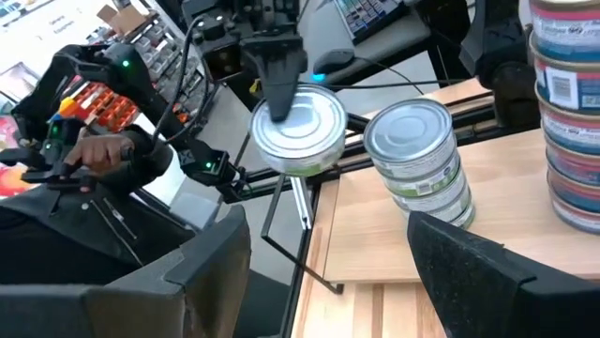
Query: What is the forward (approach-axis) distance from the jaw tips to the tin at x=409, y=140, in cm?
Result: 18.1 centimeters
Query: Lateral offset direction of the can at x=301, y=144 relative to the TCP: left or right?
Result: left
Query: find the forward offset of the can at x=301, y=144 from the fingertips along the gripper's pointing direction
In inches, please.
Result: 6.2 inches
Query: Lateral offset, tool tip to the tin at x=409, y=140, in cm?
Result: 8.7 centimeters to the right
